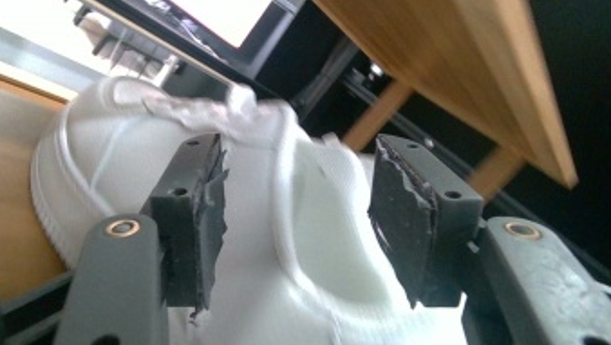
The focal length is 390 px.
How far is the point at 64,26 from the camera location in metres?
1.80

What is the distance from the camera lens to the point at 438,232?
80mm

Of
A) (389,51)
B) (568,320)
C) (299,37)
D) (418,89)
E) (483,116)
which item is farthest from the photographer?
(299,37)

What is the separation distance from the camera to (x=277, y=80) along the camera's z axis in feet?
5.21

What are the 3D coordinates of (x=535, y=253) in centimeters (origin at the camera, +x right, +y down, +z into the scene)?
(3.8, 1.3, 6.7)

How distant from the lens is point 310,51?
1.55m

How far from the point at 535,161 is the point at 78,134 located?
311 millimetres

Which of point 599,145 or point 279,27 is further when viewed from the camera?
point 279,27

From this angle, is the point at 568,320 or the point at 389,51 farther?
the point at 389,51

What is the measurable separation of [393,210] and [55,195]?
0.500ft

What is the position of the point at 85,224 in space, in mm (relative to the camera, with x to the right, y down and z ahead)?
(-95, 23, 162)

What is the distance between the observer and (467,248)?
0.08 metres

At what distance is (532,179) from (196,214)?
122.2cm

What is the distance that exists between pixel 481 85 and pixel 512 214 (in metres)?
1.02

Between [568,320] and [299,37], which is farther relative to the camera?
[299,37]

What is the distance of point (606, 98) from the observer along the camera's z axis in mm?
1014

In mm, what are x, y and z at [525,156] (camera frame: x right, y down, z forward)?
(171, -13, 319)

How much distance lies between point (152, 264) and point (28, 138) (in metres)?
0.20

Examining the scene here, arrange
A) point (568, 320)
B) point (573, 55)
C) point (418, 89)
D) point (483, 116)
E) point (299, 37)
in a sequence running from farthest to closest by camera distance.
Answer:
point (299, 37) → point (573, 55) → point (418, 89) → point (483, 116) → point (568, 320)

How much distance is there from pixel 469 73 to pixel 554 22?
1.00 metres

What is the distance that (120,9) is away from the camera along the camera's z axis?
3.272ft

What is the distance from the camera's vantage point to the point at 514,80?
189mm

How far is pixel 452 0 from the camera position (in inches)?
6.24
